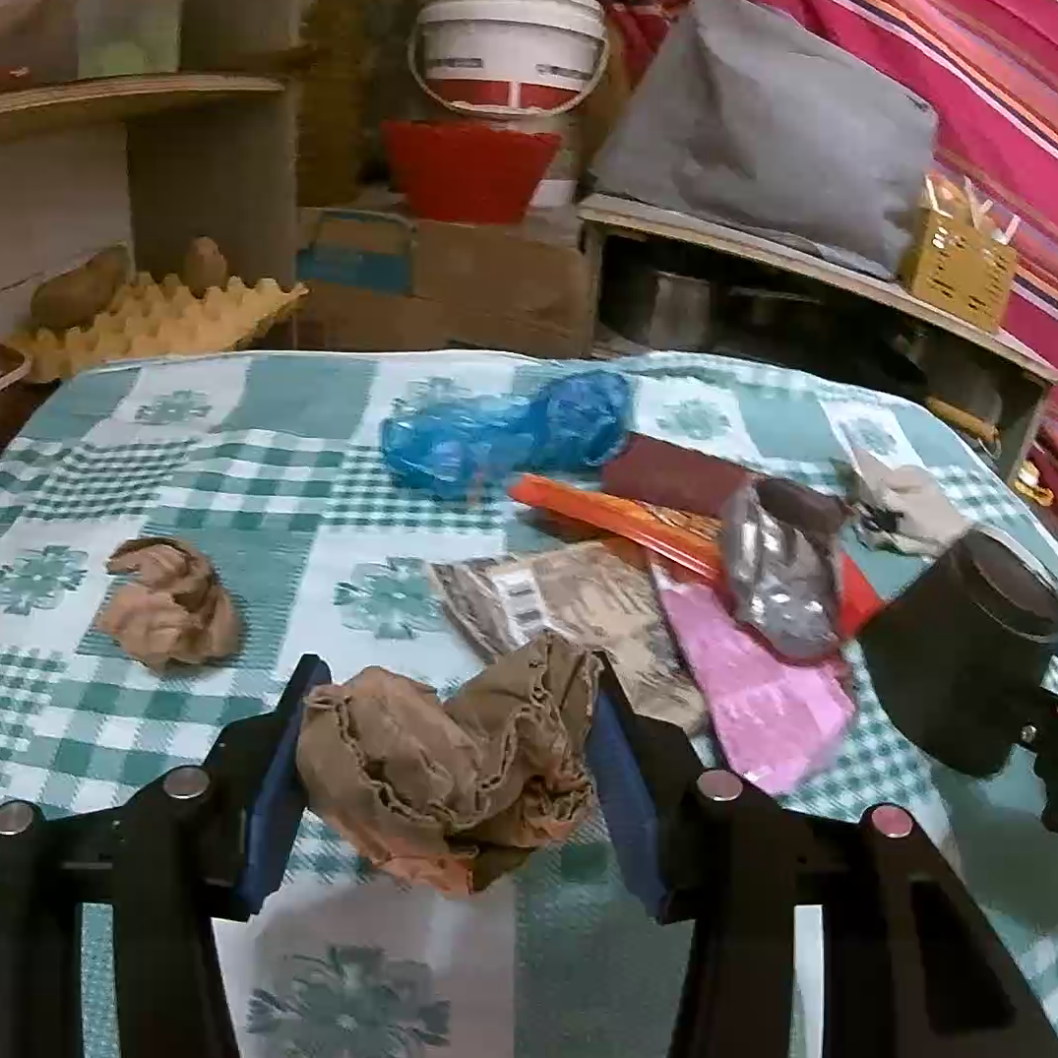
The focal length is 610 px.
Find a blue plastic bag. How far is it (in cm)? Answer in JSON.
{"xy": [453, 445], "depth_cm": 25.3}
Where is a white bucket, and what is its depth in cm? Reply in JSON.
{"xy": [525, 50], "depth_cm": 67.9}
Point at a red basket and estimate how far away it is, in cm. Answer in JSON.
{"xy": [453, 170], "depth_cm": 63.6}
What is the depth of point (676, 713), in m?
0.172
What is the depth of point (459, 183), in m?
0.648
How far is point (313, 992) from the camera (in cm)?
11.2
